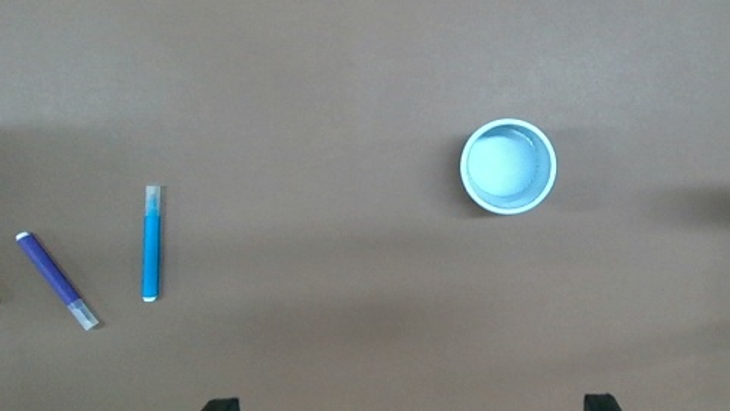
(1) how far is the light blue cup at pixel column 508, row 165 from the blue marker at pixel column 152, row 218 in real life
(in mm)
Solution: 403 mm
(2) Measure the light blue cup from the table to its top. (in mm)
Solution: 85 mm
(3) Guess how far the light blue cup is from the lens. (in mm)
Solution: 629 mm
